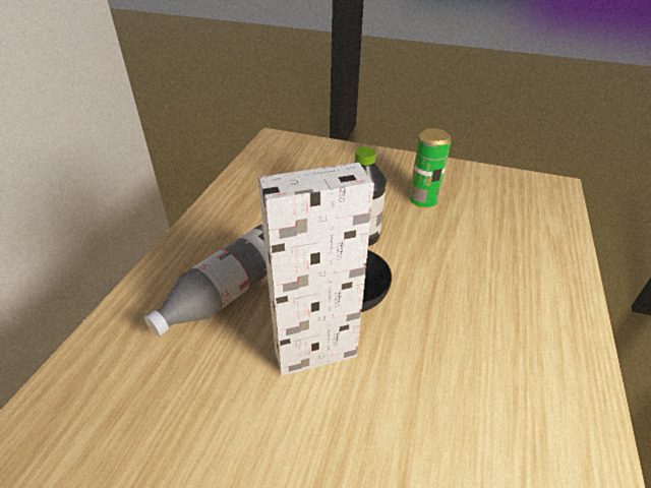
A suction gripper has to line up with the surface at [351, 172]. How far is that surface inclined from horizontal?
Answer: approximately 0 deg
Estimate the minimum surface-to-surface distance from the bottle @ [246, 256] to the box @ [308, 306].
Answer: approximately 3.5 inches
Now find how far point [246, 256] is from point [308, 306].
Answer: approximately 6.7 inches
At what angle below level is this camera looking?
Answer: approximately 41 deg
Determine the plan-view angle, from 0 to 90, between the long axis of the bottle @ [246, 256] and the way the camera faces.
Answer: approximately 39 deg
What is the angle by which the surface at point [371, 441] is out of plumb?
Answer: approximately 90 deg
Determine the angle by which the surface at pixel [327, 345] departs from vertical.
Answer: approximately 0 deg
